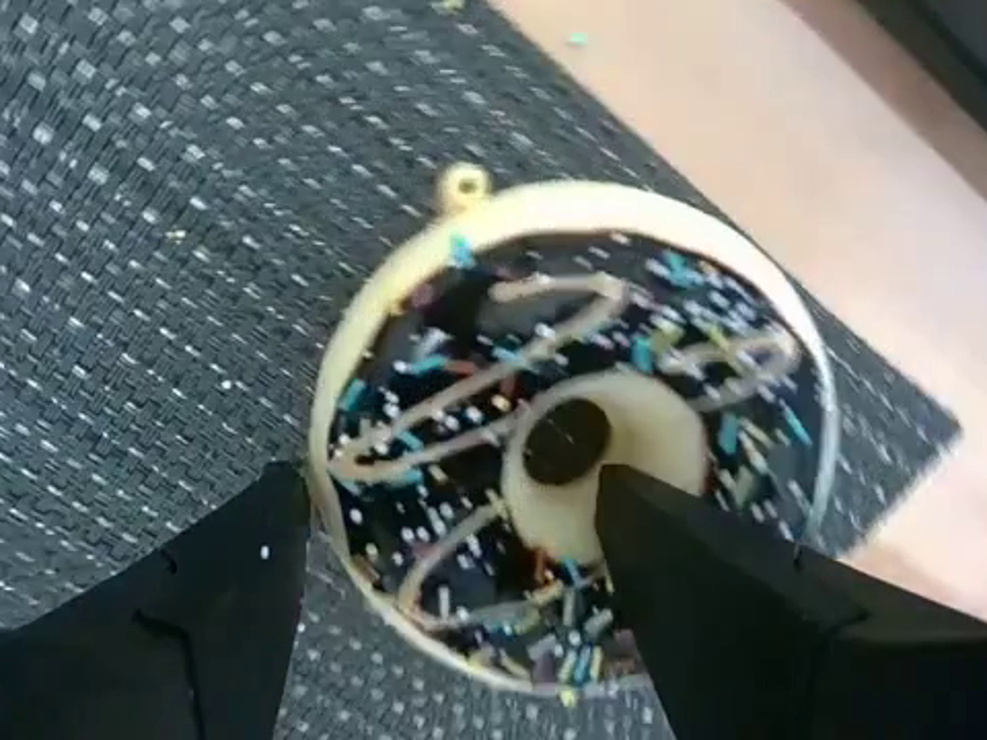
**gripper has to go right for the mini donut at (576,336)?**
yes

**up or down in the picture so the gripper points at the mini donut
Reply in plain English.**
Up, toward the mini donut.

